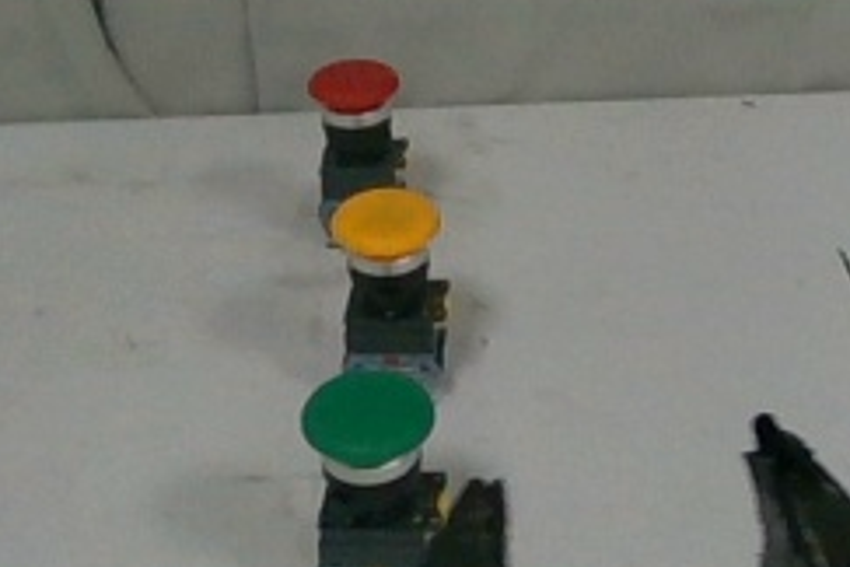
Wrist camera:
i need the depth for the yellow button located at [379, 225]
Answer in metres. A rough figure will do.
approx. 0.48 m

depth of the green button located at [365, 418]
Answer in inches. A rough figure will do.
approx. 16 in

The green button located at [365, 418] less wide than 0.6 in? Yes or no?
no

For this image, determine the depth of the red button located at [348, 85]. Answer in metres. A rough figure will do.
approx. 0.58 m

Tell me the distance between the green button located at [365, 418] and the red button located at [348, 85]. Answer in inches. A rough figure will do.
approx. 8 in

